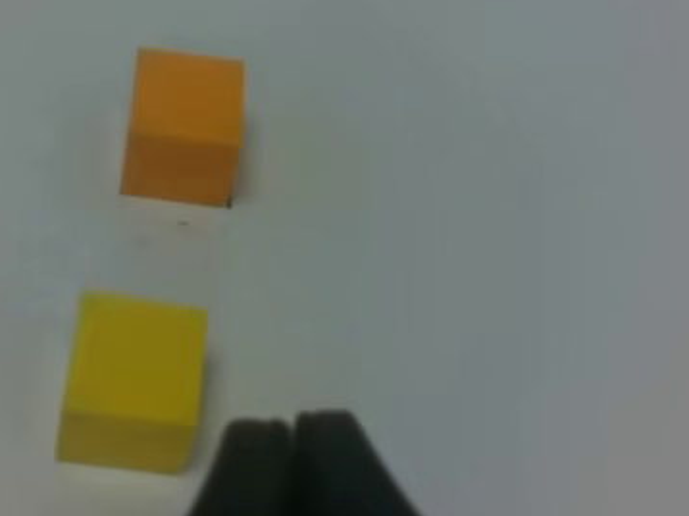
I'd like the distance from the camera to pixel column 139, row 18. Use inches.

Somewhere near 19.4 inches.

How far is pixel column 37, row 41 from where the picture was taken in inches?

I'd estimate 18.5 inches.

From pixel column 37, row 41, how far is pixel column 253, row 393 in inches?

~7.0 inches

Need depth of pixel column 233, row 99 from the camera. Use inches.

16.7 inches or so.

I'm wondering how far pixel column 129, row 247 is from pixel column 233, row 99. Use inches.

Roughly 2.6 inches in a straight line.

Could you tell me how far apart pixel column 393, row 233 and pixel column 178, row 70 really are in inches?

I'd say 4.2 inches.

